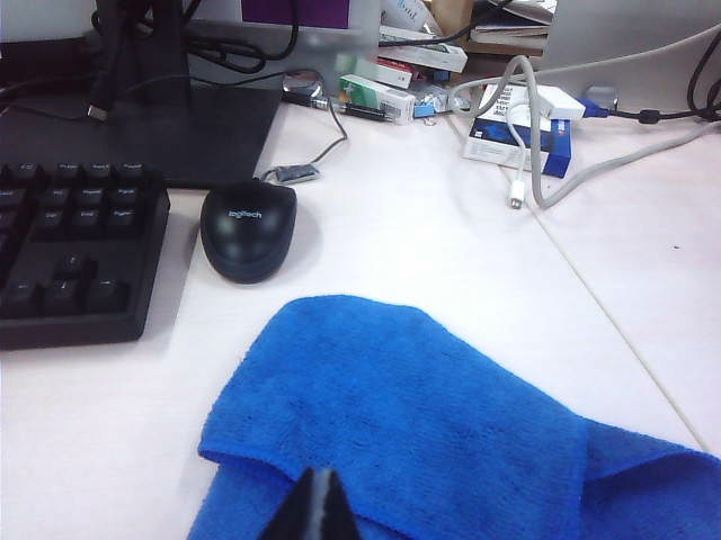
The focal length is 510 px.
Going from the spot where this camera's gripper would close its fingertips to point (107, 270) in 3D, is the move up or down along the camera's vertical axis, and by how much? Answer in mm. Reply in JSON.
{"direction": "up", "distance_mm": 38}

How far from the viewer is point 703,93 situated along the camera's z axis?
25.62 inches

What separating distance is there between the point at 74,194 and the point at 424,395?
0.807ft

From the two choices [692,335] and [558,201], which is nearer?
[692,335]

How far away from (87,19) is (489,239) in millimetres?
466

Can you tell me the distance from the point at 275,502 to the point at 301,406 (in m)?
0.04

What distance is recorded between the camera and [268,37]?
0.55 meters

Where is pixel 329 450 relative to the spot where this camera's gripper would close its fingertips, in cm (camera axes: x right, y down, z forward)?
(-0.8, 3.8, 12.1)

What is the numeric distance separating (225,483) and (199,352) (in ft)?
0.29

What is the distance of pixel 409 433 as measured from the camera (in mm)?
220

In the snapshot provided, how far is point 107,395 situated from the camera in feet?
0.82

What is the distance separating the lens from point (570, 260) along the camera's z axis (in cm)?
37.8

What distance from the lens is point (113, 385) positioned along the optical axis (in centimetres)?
25.5

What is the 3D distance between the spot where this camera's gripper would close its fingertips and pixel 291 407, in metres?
0.14

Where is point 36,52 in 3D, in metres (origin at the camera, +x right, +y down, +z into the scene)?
(-0.319, -0.210, 0.489)

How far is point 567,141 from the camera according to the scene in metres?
0.50

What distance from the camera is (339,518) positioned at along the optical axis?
3.21 inches

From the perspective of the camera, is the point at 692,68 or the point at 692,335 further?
the point at 692,68

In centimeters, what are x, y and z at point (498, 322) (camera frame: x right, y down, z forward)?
(7.9, 3.2, 31.7)

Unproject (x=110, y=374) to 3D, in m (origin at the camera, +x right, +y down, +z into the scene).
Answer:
(-0.132, 0.052, 0.261)

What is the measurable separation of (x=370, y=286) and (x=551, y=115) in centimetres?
33.0

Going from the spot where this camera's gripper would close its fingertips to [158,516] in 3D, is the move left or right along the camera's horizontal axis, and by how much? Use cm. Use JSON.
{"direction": "left", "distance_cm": 7.6}

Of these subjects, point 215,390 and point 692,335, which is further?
point 692,335

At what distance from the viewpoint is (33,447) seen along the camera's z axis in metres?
0.23

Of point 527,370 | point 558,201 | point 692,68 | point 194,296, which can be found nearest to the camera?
point 527,370

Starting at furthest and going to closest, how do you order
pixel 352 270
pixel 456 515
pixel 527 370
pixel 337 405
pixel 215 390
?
1. pixel 352 270
2. pixel 527 370
3. pixel 215 390
4. pixel 337 405
5. pixel 456 515

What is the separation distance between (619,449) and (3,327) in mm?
293
